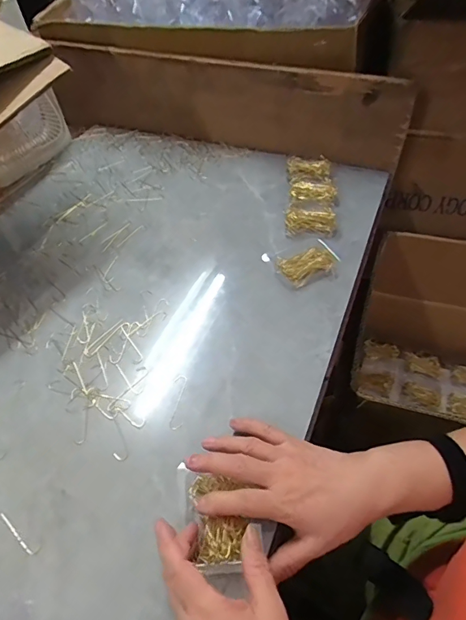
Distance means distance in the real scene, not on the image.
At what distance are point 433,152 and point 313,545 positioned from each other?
0.695m

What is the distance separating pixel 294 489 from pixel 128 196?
1.830ft

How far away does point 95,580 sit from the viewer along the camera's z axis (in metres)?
0.356

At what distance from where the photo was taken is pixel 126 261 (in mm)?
609

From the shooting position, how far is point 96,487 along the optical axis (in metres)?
0.403

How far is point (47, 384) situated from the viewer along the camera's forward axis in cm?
48.2

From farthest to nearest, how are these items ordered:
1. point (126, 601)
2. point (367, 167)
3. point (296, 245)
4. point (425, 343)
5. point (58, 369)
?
1. point (425, 343)
2. point (367, 167)
3. point (296, 245)
4. point (58, 369)
5. point (126, 601)

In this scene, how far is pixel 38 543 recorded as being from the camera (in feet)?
1.235

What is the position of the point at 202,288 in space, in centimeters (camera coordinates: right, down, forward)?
(-4.1, -2.9, 55.8)

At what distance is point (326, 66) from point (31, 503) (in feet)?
2.438

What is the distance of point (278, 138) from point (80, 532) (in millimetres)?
698

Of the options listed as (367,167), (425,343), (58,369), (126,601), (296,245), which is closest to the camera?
(126,601)

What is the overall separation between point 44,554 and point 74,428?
117 mm

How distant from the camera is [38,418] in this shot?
453 millimetres

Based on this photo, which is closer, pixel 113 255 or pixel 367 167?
pixel 113 255

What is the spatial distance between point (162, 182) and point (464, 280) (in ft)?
1.874

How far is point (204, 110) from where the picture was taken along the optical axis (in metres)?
0.794

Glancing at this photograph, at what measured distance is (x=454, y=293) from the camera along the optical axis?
2.564ft

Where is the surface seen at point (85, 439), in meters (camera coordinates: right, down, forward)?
(-0.154, 0.136, 0.433)

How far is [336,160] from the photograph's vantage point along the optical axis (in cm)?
75.1

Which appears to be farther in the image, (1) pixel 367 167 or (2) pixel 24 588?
(1) pixel 367 167

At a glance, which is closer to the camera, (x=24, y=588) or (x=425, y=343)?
(x=24, y=588)

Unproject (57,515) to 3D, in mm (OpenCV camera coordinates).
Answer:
(-165, 193, 389)
